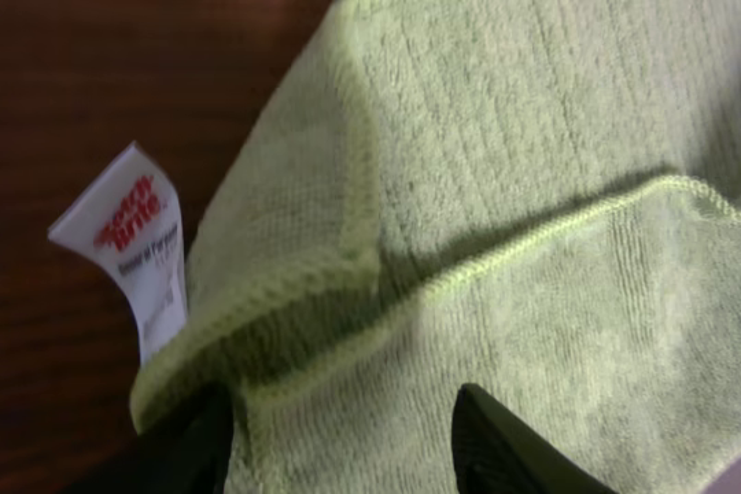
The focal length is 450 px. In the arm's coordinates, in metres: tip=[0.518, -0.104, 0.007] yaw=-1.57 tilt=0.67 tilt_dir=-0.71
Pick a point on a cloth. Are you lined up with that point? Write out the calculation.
Cloth: at (461, 233)
Spot straight below the gripper: (318, 395)
Error right in the image ≈ 0.048 m
Error up in the image ≈ 0.040 m
Image right, in the arm's axes = (cos(yaw), sin(yaw)) = (cos(-1.57), sin(-1.57)) = (0.001, -1.000)
Image up, in the arm's axes = (-sin(yaw), cos(yaw)) = (1.000, 0.001)
Move = error right × image right + error up × image up = 0.048 × (0.001, -1.000) + 0.040 × (1.000, 0.001) = (0.040, -0.048) m
Goal = tip + move = (0.518, -0.104) + (0.040, -0.048) = (0.558, -0.152) m
Distance to move = √(0.040² + (-0.048)²) = 0.062 m
Lined up (within 0.02 m)? 0.062 ≥ 0.02, so no
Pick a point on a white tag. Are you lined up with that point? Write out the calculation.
White tag: at (120, 225)
Spot straight below the gripper: (318, 395)
Error right in the image ≈ -0.041 m
Error up in the image ≈ 0.038 m
Image right, in the arm's axes = (cos(yaw), sin(yaw)) = (cos(-1.57), sin(-1.57)) = (0.001, -1.000)
Image up, in the arm's axes = (-sin(yaw), cos(yaw)) = (1.000, 0.001)
Move = error right × image right + error up × image up = -0.041 × (0.001, -1.000) + 0.038 × (1.000, 0.001) = (0.038, 0.041) m
Goal = tip + move = (0.518, -0.104) + (0.038, 0.041) = (0.556, -0.063) m
Distance to move = √(0.038² + 0.041²) = 0.056 m
Lined up (within 0.02 m)? 0.056 ≥ 0.02, so no
